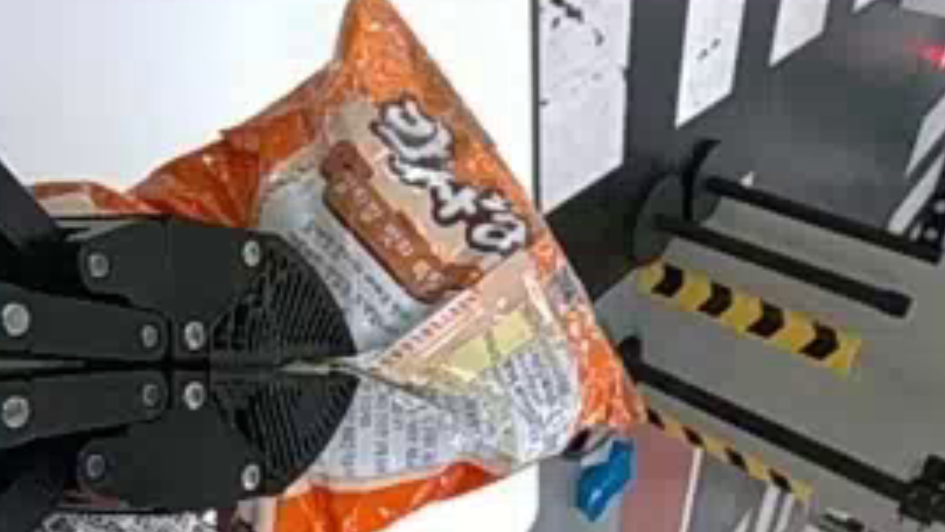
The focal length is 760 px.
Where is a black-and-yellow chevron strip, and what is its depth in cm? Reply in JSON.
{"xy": [757, 320], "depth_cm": 251.3}
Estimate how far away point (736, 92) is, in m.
2.807
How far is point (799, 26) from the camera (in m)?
3.053
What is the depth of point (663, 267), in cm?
270.4
